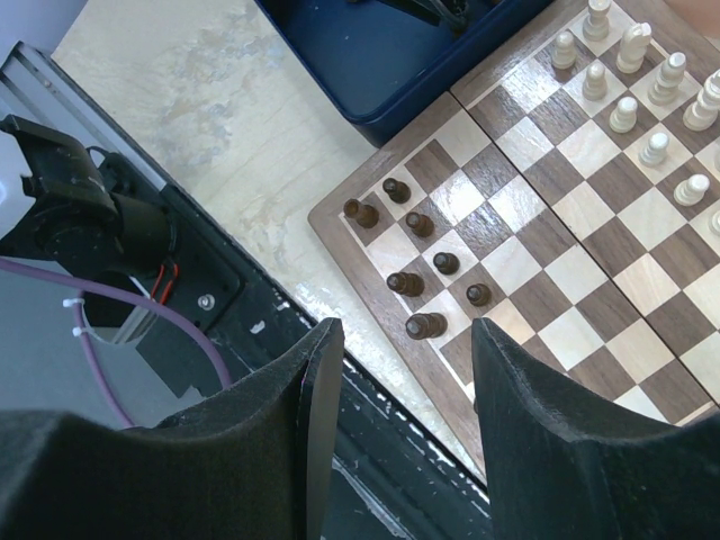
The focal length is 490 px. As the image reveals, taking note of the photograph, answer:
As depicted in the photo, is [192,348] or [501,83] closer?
[501,83]

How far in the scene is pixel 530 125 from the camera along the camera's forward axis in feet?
1.071

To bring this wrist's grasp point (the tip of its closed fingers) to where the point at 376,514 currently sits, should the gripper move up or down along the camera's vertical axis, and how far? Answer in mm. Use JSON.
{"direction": "down", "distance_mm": 162}

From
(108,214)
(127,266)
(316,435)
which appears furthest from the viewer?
(127,266)

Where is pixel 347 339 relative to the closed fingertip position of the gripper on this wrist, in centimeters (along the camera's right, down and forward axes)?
(-2.4, 3.7, 23.9)

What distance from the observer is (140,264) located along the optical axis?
1.368 feet

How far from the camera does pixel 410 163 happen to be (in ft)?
1.173

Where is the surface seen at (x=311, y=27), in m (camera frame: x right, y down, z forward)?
(-0.041, -0.210, 0.431)

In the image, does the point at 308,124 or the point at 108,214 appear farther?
the point at 308,124

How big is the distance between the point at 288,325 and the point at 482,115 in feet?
0.725

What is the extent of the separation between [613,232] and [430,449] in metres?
0.197

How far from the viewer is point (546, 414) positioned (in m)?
0.073

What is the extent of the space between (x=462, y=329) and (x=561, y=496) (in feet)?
0.904

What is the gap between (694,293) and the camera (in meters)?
0.276

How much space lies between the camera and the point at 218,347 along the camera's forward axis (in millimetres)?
421

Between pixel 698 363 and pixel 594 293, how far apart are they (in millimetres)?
73

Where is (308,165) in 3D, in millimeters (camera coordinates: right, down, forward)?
(-42, -87, 419)

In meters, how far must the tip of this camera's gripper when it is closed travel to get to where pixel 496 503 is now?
0.059

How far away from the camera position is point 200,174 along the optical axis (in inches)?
18.13

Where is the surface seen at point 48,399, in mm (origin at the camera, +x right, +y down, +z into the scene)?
(-293, 123, 489)

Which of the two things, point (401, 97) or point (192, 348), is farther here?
point (192, 348)

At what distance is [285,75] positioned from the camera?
0.438m

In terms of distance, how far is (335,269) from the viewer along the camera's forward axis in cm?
39.9

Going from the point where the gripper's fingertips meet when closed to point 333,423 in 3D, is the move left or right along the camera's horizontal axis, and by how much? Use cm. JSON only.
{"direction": "left", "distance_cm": 2.1}

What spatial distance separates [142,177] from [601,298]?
1.353ft

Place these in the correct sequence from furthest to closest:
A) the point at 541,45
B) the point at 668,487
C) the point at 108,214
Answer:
the point at 108,214 → the point at 541,45 → the point at 668,487

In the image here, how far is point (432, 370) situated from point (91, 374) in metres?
0.327
